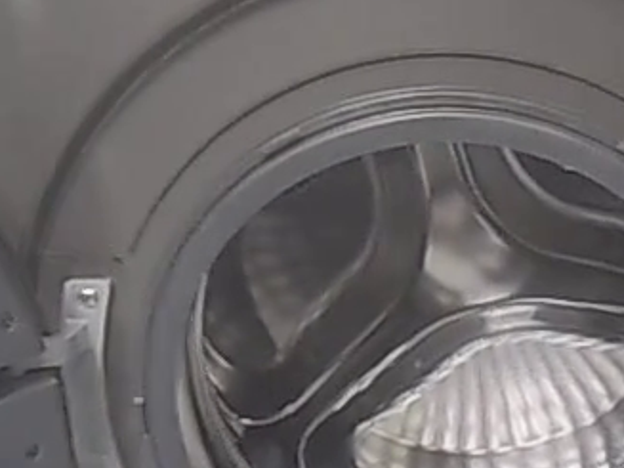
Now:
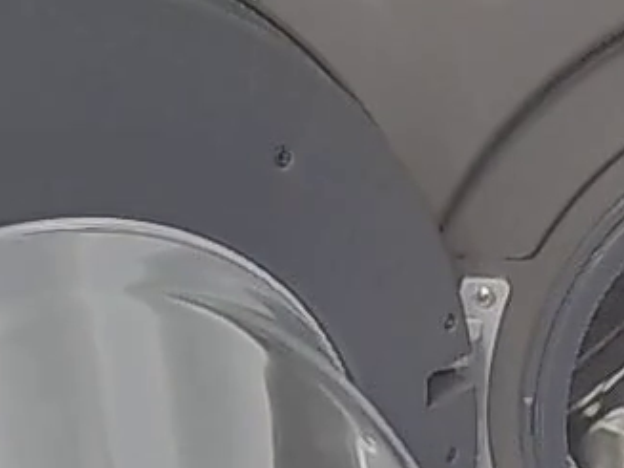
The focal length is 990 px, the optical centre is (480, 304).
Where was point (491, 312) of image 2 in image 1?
[95, 312]
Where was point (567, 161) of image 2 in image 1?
[149, 162]
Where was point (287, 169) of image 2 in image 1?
out of view
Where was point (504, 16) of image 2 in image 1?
[70, 22]
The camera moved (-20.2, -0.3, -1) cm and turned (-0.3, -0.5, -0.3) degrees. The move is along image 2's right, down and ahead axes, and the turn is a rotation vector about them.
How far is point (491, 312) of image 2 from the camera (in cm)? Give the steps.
In image 1: (95, 312)
Lens distortion: too large to triangulate
Depth by eye ≈ 50.8 cm
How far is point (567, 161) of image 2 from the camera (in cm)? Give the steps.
In image 1: (149, 162)
Lens distortion: too large to triangulate
Depth by eye ≈ 48.3 cm
